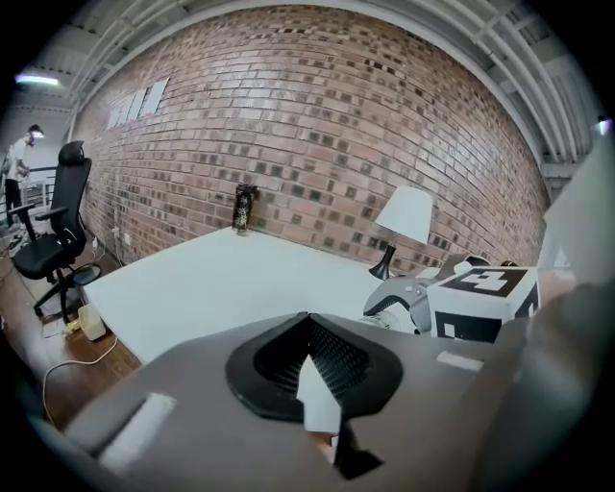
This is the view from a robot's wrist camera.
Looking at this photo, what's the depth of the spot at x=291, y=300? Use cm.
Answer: Approximately 29.8 cm.
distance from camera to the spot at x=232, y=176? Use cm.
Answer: It's 60.0 cm away.
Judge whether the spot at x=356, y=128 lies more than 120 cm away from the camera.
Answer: Nope.
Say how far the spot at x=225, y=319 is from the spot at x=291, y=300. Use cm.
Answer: That's roughly 13.9 cm.
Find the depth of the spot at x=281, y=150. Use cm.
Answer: 56.4 cm or so.
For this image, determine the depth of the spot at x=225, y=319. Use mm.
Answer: About 198 mm.
